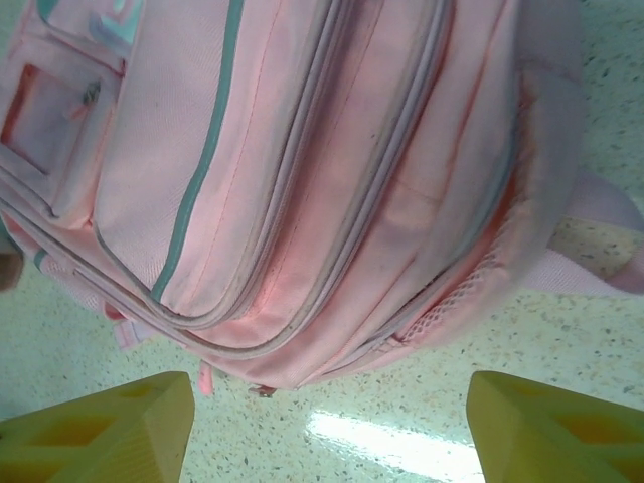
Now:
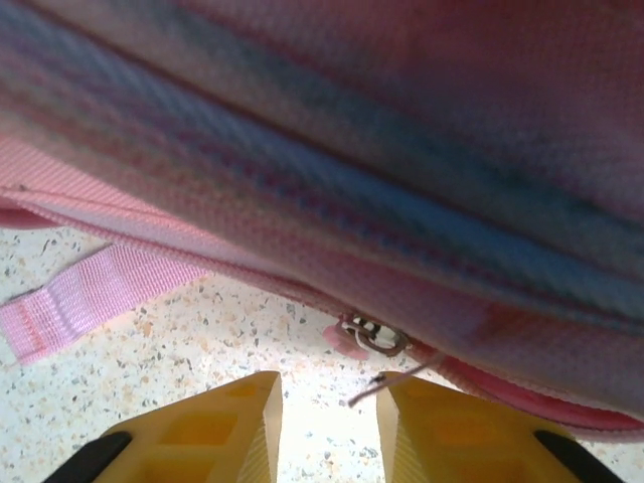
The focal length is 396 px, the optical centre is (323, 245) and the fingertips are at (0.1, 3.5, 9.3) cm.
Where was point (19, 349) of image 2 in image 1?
[119, 346]
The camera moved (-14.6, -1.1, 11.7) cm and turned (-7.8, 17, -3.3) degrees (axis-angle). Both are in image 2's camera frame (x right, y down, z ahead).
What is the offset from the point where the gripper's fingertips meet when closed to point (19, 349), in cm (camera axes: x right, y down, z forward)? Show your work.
Same point in image 1: (119, 346)
Lens distortion: small
With the camera's turn undone = (119, 346) rotated by (7.8, -17, 3.3) degrees = (-59, 289)
Parallax in x = -59 - 19 = -78 px
Pixels from centre = -59 - 323 = -382 px
Depth = (focal length * move right - pixels from centre * move ahead) / parallax = (396 * (-14.6) - (-382) * 11.7) / (-78) = (-5781.6 - (-4469.4)) / (-78) = -1312.2 / (-78) = 16.8 cm
Right of the camera ~ -13.1 cm
Down from the camera ~ 4.5 cm
Offset = (right, down, depth) - fingertips = (-13.1, 4.5, 16.8) - (0.1, 3.5, 9.3) = (-13.2, 1.0, 7.5) cm
Between the fingers? no
